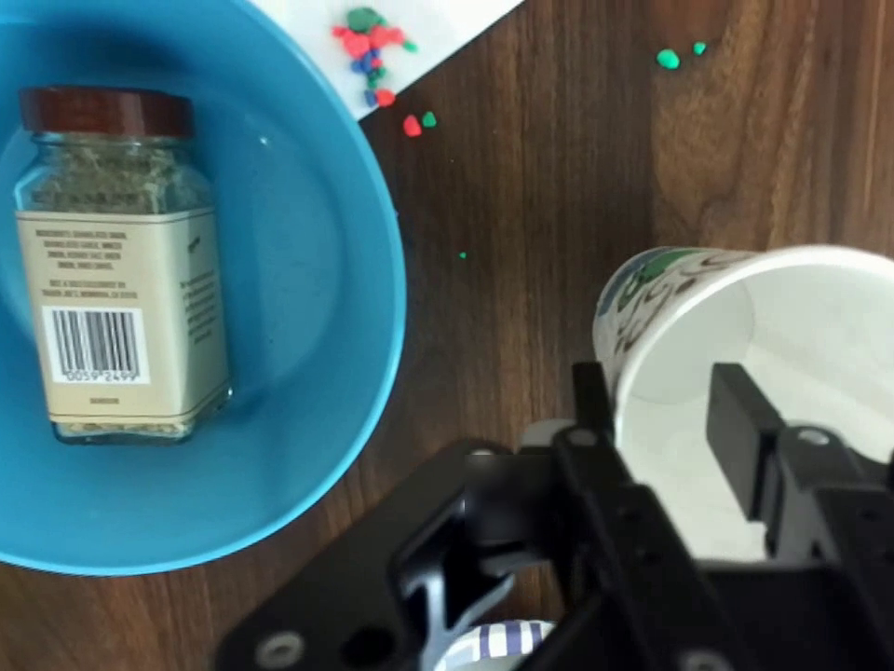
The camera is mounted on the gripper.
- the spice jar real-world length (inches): 4.1
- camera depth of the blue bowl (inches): 8.4
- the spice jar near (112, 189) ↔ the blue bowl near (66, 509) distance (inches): 3.9
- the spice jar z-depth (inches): 7.8
